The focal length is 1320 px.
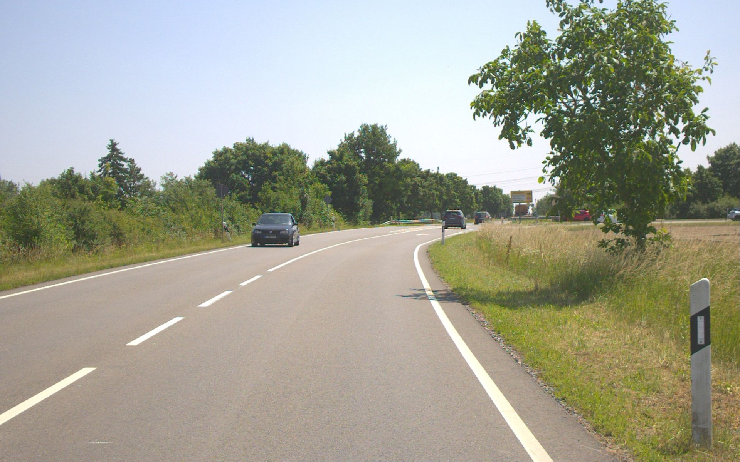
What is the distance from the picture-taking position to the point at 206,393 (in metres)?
10.9

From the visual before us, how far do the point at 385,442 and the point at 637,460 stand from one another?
160cm

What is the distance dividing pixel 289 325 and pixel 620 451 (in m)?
9.11

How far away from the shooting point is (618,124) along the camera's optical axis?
21.9 meters

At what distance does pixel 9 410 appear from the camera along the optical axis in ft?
32.8

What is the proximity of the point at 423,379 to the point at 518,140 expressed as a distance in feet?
48.9

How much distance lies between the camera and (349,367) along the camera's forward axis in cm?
1272

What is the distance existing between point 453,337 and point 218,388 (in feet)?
17.4

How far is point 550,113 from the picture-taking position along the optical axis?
2514 centimetres

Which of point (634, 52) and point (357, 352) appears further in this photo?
point (634, 52)

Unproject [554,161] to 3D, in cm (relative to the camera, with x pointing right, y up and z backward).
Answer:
(361, 124, -2554)

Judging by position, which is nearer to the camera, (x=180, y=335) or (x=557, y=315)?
(x=180, y=335)

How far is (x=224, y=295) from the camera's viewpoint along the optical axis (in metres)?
23.1

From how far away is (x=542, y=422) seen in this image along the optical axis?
943 cm

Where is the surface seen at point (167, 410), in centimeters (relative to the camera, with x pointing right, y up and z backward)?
(-150, -137, -987)

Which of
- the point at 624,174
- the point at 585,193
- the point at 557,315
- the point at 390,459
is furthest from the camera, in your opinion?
the point at 585,193

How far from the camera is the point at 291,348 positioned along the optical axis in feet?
47.1

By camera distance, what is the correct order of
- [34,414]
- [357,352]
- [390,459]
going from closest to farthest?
[390,459] < [34,414] < [357,352]

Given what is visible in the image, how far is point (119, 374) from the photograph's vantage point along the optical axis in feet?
39.8

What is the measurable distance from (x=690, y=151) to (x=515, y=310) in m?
5.09

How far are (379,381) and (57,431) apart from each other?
11.5 feet

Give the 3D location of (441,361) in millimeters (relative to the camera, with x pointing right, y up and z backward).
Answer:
(744, -1342, -13196)
